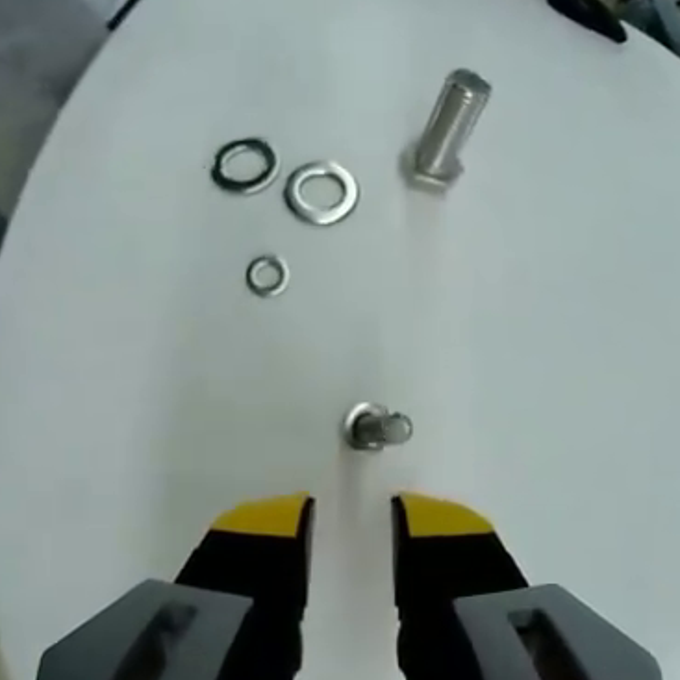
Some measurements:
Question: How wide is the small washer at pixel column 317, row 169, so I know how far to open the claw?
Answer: Just about 35mm.

